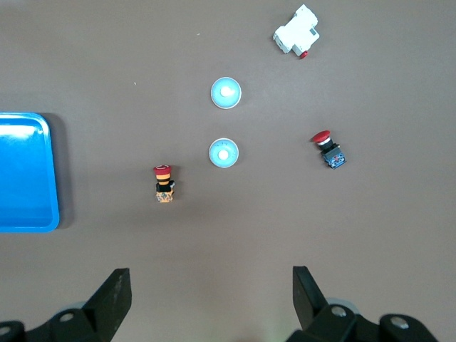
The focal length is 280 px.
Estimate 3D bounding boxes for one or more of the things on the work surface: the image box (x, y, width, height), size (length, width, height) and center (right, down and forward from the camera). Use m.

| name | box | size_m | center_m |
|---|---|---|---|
| light blue round cup | [211, 77, 31, 32] | [0.060, 0.058, 0.036] | [-0.004, -0.158, 0.564] |
| light blue round cup | [209, 138, 30, 30] | [0.060, 0.056, 0.037] | [-0.009, -0.038, 0.586] |
| toy figurine with red hat | [313, 130, 33, 39] | [0.080, 0.038, 0.028] | [0.213, -0.046, 0.584] |

